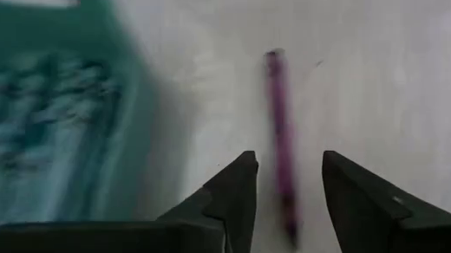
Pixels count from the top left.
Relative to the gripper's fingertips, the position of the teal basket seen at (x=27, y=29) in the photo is higher.
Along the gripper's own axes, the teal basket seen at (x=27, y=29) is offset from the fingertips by 126 millimeters to the left, 49 millimeters up and 45 millimeters forward.
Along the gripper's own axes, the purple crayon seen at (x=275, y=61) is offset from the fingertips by 4 millimeters to the left, 32 millimeters up and 53 millimeters forward.
